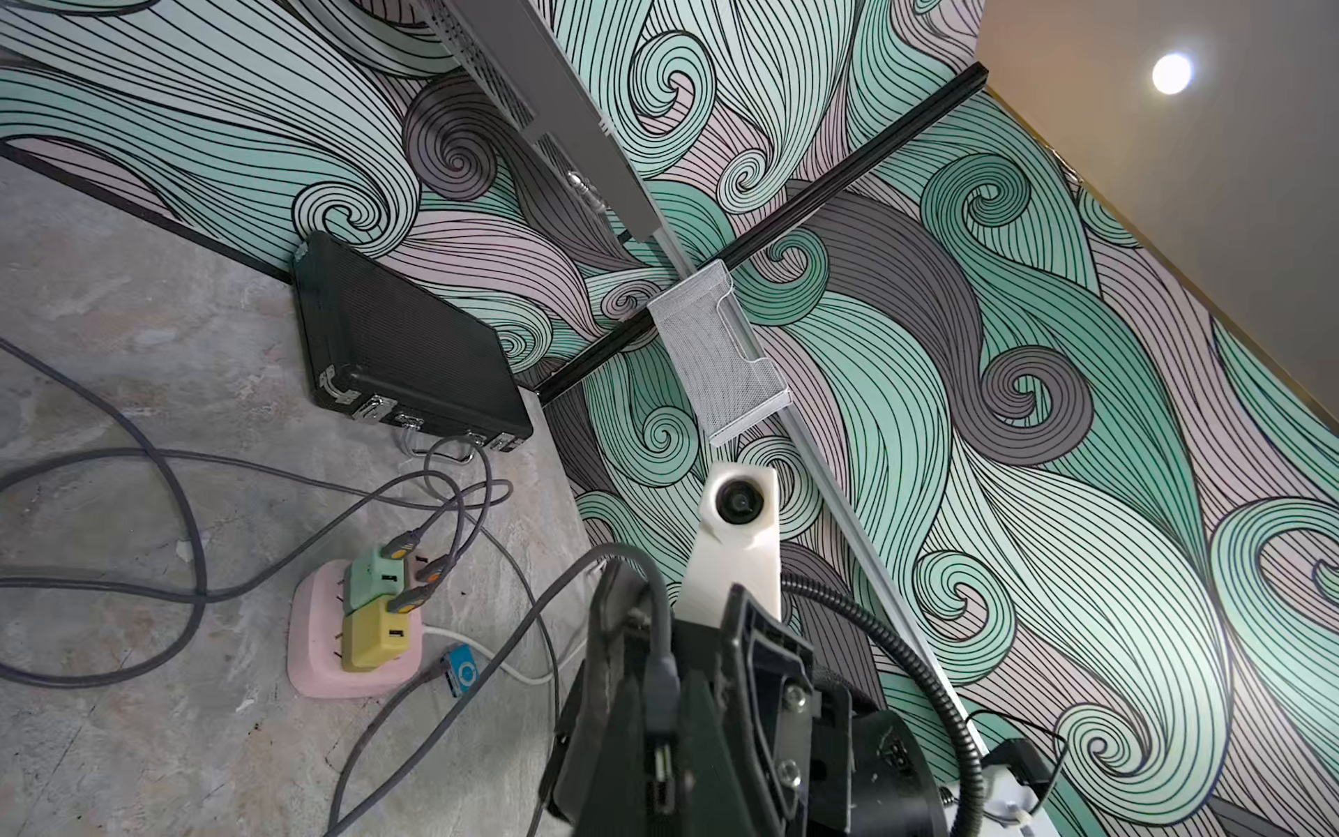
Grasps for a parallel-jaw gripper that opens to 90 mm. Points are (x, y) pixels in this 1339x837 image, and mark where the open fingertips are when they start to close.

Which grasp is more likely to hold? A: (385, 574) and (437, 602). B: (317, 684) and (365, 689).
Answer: A

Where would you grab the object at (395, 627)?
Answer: [[402, 520], [445, 591]]

